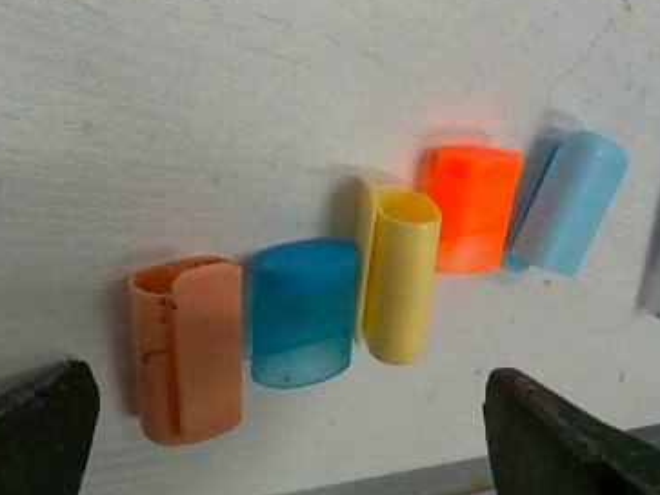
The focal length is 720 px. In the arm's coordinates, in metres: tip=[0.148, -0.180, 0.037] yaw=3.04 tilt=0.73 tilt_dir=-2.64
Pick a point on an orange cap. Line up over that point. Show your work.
Orange cap: pixel (473, 184)
Where the gripper would land: (245, 348)
Offset right in the image ≈ 0.065 m
Offset up in the image ≈ 0.027 m
Image right, in the arm's axes = (cos(yaw), sin(yaw)) = (cos(3.04), sin(3.04)) = (-0.995, 0.101)
Image up, in the arm's axes = (-sin(yaw), cos(yaw)) = (-0.101, -0.995)
Move = offset right * image right + offset up * image up = 0.065 * (-0.995, 0.101) + 0.027 * (-0.101, -0.995) = (-0.067, -0.020) m
New position = tip + move = (0.148, -0.180) + (-0.067, -0.020) = (0.081, -0.200) m
Distance to move = sqrt((-0.067)^2 + (-0.020)^2) = 0.070 m
Lined up before the move (within 0.02 m)? 0.070 >= 0.02, so no
